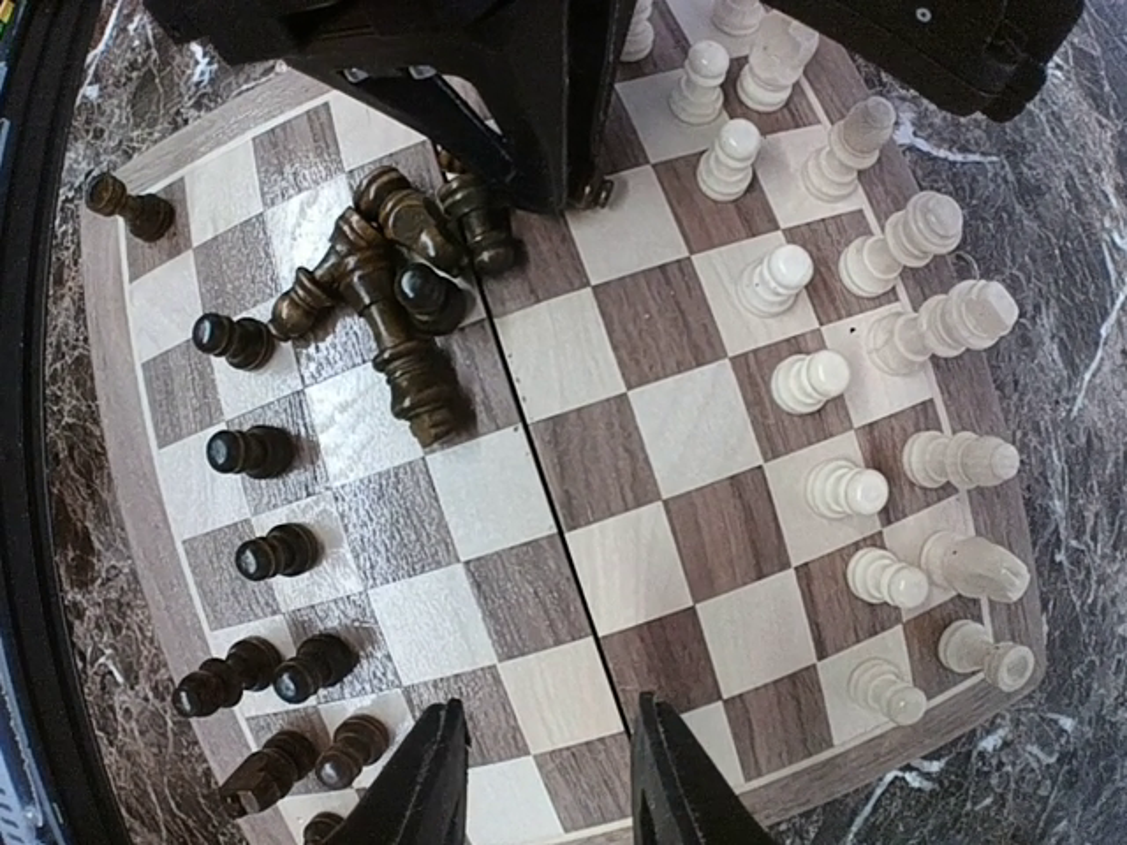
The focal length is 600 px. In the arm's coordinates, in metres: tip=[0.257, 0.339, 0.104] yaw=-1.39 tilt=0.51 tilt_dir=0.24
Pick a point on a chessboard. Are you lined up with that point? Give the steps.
Chessboard: at (611, 541)
Where the gripper would land: (558, 630)
Error right in the image: about 0.015 m
Error up in the image: about 0.025 m
Image right, in the arm's axes = (cos(yaw), sin(yaw)) = (cos(-1.39), sin(-1.39)) = (0.180, -0.984)
Image up, in the arm's axes = (-sin(yaw), cos(yaw)) = (0.984, 0.180)
Move = error right * image right + error up * image up = 0.015 * (0.180, -0.984) + 0.025 * (0.984, 0.180) = (0.027, -0.010) m
Goal = tip + move = (0.257, 0.339) + (0.027, -0.010) = (0.284, 0.329) m
Distance to move = sqrt(0.027^2 + (-0.010)^2) = 0.029 m
Lined up (within 0.02 m)? 0.029 >= 0.02, so no
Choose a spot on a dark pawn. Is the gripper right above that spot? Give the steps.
Dark pawn: at (217, 685)
Where the gripper would land: (558, 630)
Error right in the image: about -0.089 m
Error up in the image: about -0.013 m
Image right, in the arm's axes = (cos(yaw), sin(yaw)) = (cos(-1.39), sin(-1.39)) = (0.180, -0.984)
Image up, in the arm's axes = (-sin(yaw), cos(yaw)) = (0.984, 0.180)
Move = error right * image right + error up * image up = -0.089 * (0.180, -0.984) + (-0.013) * (0.984, 0.180) = (-0.029, 0.085) m
Goal = tip + move = (0.257, 0.339) + (-0.029, 0.085) = (0.228, 0.424) m
Distance to move = sqrt((-0.029)^2 + 0.085^2) = 0.090 m
Lined up (within 0.02 m)? 0.090 >= 0.02, so no
